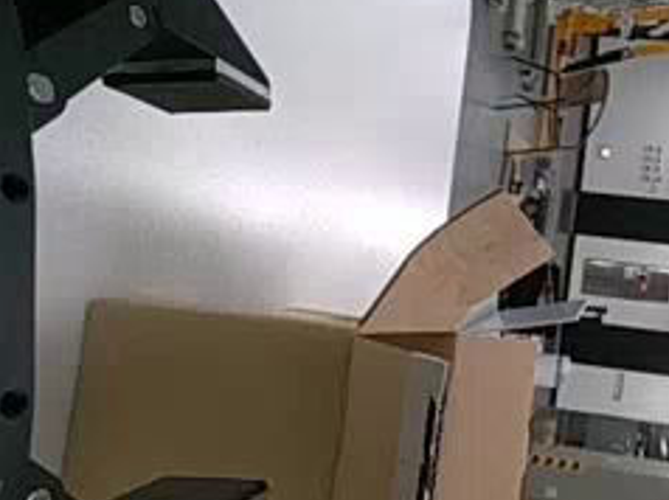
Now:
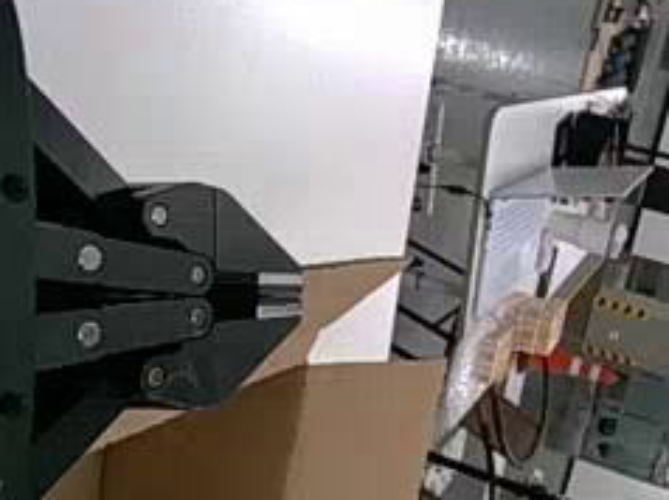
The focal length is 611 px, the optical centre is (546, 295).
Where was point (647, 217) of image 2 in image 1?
[567, 371]
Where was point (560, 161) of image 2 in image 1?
[504, 306]
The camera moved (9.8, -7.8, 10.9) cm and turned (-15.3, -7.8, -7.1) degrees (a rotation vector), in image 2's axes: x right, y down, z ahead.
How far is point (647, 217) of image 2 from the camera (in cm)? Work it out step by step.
Match in image 1: (567, 371)
Lens distortion: small
With the camera's turn undone = (567, 371) rotated by (15.3, 7.8, 7.1) degrees = (652, 214)
Disparity in x = 652 - 647 = 5 px, too small to triangulate
Depth by eye ≈ 1100.1 cm
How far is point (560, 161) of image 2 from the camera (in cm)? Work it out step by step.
Match in image 1: (504, 306)
Lens distortion: small
With the camera's turn undone = (504, 306) rotated by (15.3, 7.8, 7.1) degrees = (597, 140)
Disparity in x = 597 - 560 = 37 px
Pixels from centre = 597 - 546 = 51 px
Depth = (focal length * move right - pixels from centre * move ahead) / disparity = (611 * 9.8 - 51 * 10.9) / 37 = (5987.8 - 555.9) / 37 = 5431.9 / 37 = 146.8 cm
